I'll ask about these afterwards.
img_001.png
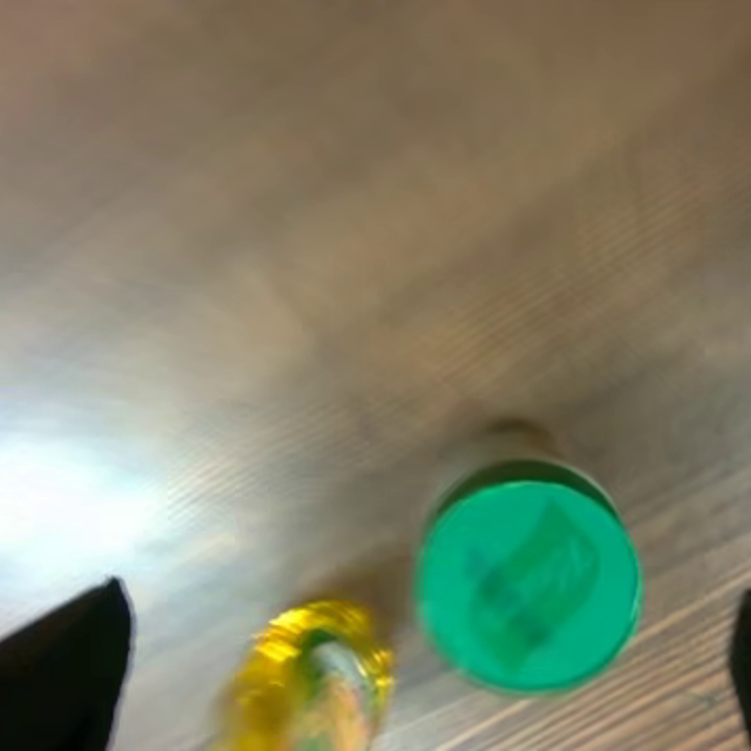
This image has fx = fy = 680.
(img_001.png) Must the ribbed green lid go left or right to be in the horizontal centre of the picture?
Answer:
left
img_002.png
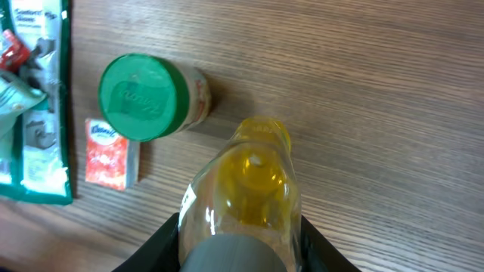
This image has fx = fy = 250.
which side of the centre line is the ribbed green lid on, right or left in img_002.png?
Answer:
left
